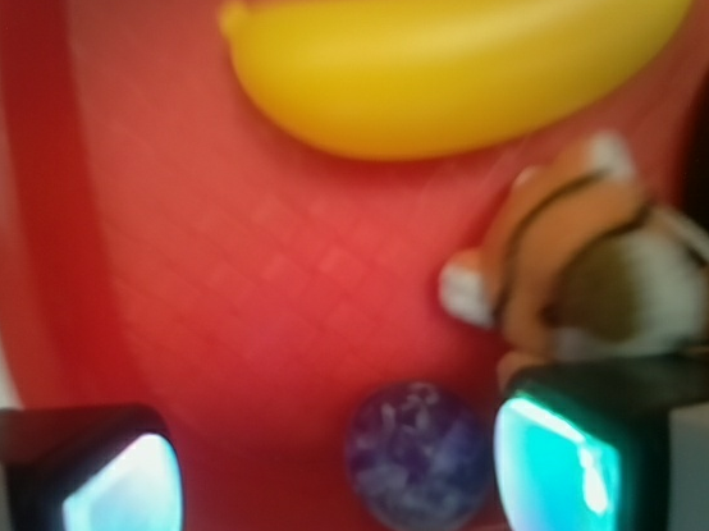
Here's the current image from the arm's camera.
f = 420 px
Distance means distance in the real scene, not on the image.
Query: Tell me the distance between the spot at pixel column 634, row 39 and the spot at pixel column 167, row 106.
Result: approximately 9.3 centimeters
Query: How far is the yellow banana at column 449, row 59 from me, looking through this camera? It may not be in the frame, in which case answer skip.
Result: approximately 7.2 centimeters
